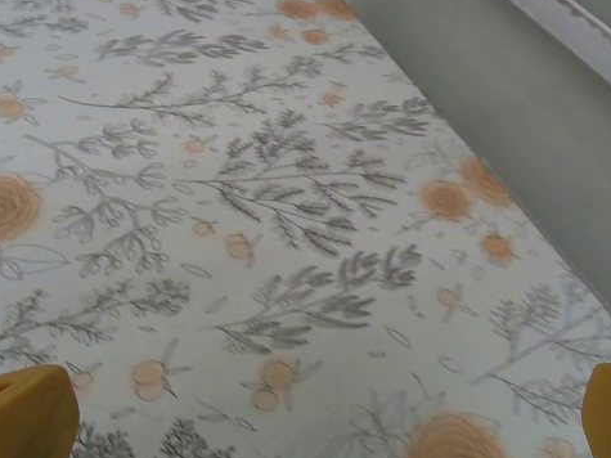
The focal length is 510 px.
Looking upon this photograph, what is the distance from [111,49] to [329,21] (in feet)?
0.535

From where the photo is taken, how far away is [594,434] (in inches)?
3.60

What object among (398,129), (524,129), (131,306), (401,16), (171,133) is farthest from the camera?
(401,16)

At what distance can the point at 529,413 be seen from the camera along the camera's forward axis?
21.1 cm

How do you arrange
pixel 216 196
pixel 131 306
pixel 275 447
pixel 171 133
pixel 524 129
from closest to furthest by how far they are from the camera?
pixel 275 447 < pixel 131 306 < pixel 216 196 < pixel 171 133 < pixel 524 129

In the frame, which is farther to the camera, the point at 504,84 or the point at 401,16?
the point at 401,16

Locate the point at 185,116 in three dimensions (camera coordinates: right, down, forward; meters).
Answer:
(-0.066, -0.063, 0.282)

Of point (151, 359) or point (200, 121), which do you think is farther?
point (200, 121)

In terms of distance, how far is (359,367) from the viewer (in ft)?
0.687

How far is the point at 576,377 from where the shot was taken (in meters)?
0.226

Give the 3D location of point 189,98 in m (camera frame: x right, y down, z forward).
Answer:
(-0.067, -0.075, 0.292)

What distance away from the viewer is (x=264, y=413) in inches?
7.51

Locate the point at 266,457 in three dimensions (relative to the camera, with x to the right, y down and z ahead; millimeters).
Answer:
(-13, 80, 182)

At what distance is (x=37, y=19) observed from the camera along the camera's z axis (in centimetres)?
30.9

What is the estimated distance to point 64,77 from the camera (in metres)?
0.281

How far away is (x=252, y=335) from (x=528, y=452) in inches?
4.70

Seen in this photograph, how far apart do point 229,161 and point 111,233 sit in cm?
7.2

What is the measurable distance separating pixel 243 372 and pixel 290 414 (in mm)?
24

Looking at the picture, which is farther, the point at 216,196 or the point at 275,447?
the point at 216,196

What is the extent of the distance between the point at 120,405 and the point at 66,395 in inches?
3.74

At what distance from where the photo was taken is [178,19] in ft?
1.113

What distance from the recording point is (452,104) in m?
0.438

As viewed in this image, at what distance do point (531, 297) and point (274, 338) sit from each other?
133 millimetres
